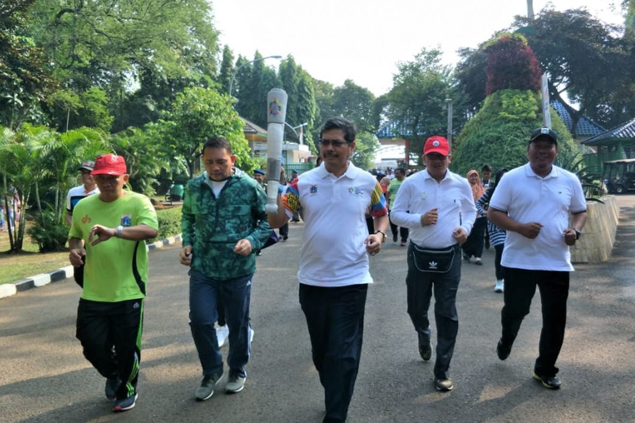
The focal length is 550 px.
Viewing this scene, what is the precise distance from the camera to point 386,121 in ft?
130

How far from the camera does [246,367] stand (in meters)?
4.68

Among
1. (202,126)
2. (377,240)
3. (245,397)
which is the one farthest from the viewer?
(202,126)

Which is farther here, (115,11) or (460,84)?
(460,84)

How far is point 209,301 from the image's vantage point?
3.92m

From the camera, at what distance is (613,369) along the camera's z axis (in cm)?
448

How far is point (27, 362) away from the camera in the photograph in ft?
16.1

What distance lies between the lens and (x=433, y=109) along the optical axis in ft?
102

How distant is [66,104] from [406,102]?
17.9m

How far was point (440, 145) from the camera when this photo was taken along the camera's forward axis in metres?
4.46

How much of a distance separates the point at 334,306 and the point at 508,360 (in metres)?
2.17

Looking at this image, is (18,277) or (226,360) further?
(18,277)

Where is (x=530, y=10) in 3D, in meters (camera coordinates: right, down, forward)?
(15.28, -14.44, 39.34)

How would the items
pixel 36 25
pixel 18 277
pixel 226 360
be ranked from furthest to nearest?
pixel 36 25 > pixel 18 277 > pixel 226 360

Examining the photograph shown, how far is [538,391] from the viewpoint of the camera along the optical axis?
13.3ft

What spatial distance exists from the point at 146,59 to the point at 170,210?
47.3ft

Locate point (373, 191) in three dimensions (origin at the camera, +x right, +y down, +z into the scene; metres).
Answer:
(0.37, -0.13, 3.56)

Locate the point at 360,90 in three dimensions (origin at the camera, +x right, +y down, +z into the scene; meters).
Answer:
(5.54, -15.61, 70.50)

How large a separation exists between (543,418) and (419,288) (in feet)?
4.21

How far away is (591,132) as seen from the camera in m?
41.6

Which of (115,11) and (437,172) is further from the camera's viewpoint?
(115,11)

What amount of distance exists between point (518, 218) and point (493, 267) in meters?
5.51

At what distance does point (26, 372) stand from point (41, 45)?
2326 centimetres
